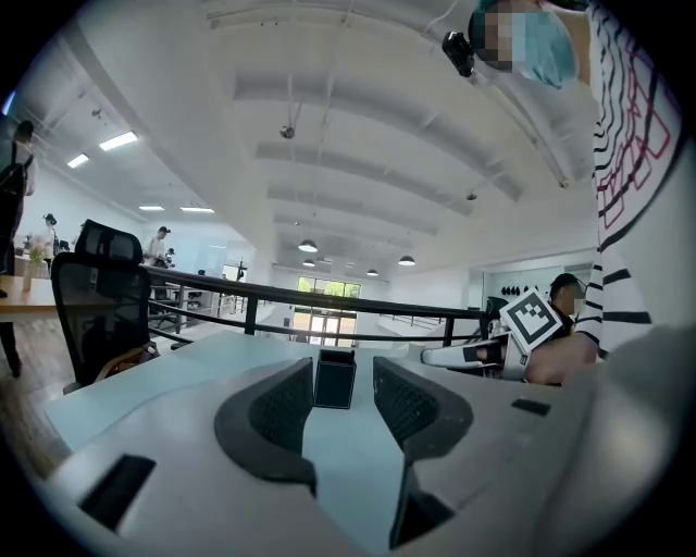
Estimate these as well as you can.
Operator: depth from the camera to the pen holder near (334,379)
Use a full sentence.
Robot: The distance between the lens and the pen holder near (334,379) is 0.34m.
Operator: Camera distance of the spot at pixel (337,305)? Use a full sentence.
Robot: The distance from the camera to the spot at pixel (337,305) is 0.96m.
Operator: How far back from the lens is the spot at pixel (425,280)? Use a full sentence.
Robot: Along the camera's viewing axis, the spot at pixel (425,280) is 6.23m out.
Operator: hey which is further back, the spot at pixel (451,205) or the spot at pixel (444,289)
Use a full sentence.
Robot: In this photo, of the spot at pixel (451,205) and the spot at pixel (444,289), the more distant one is the spot at pixel (444,289).
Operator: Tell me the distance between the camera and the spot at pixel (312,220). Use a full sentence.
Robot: In this image, the depth of the spot at pixel (312,220) is roughly 5.79m.
